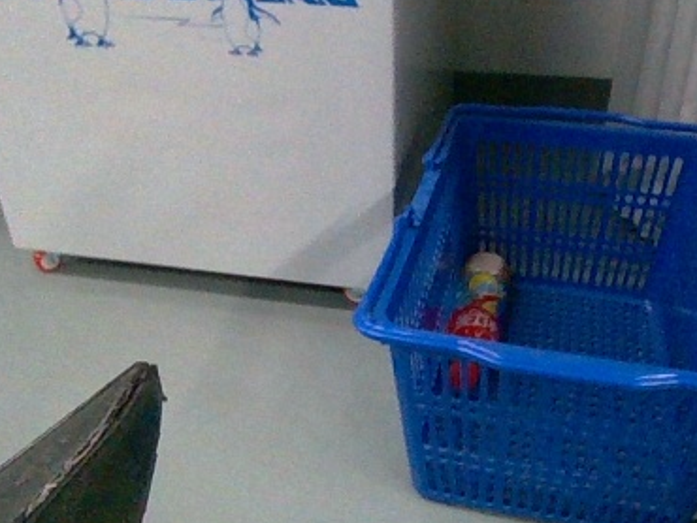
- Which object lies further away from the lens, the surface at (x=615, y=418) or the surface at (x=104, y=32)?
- the surface at (x=104, y=32)
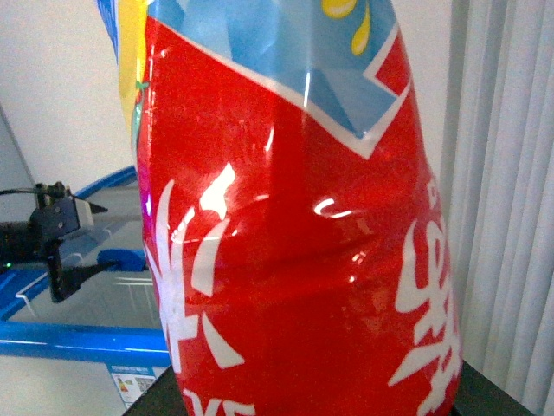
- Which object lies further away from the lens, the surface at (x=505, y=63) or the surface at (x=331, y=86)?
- the surface at (x=505, y=63)
